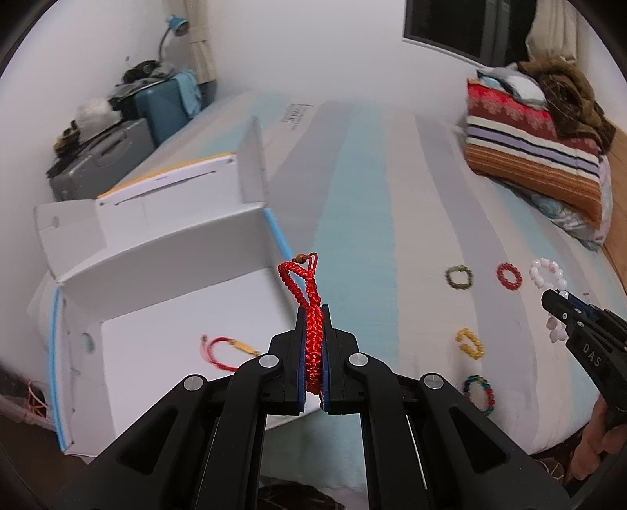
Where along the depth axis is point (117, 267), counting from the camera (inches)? It's 9.4 inches away.
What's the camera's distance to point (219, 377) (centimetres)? Roughly 26.6 centimetres.
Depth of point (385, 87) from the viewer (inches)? Around 36.2 inches.
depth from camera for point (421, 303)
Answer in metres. Looks like 0.347 metres.
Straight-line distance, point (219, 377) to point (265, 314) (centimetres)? Best guess: 11.0 centimetres.
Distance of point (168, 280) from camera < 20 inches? Yes
